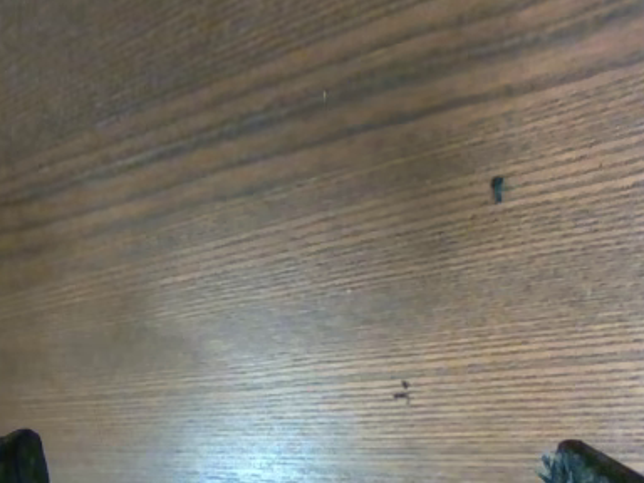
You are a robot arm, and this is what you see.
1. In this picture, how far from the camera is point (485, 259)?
6 inches
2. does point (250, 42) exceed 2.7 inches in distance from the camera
Yes
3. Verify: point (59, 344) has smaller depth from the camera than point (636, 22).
No
